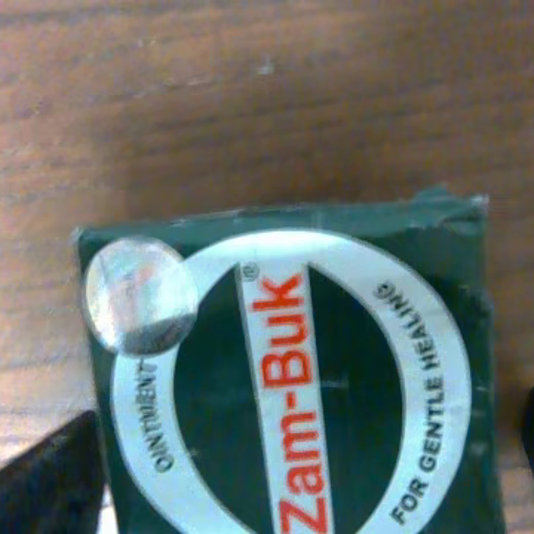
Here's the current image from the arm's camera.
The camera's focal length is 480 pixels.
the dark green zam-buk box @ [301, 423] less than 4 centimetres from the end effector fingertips Yes.
